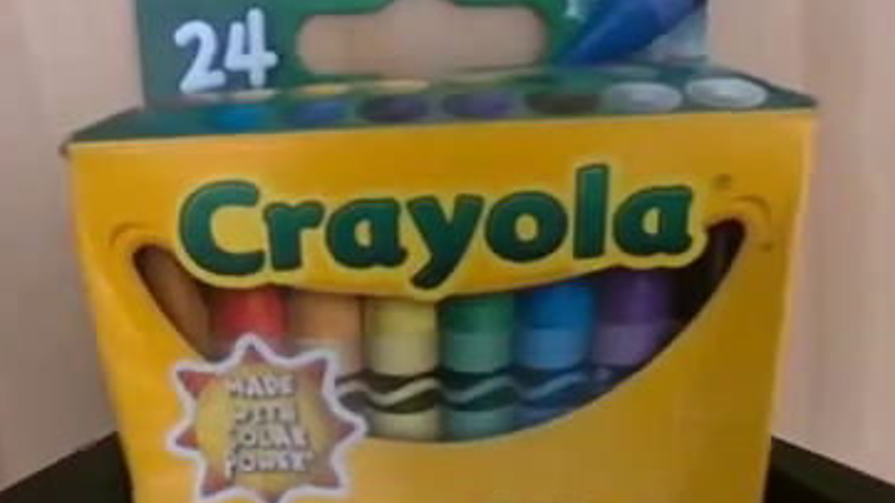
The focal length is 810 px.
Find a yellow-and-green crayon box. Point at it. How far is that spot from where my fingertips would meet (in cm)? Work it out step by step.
Where the fingertips would meet: at (443, 447), depth ≈ 10.9 cm
Yellow-and-green crayon box: at (437, 278), depth ≈ 7.7 cm
Ahead = object depth − fingertip depth = 7.7 − 10.9 = -3.2 cm
Right of the fingertips ≈ -0.4 cm
Down from the fingertips ≈ -2.2 cm
Straight-line distance = √(ahead² + right² + down²) = √((-3.2)² + (-0.4)² + (-2.2)²) = 3.9 cm
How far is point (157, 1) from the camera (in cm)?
9.9
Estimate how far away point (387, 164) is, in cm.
7.4
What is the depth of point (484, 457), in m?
0.080
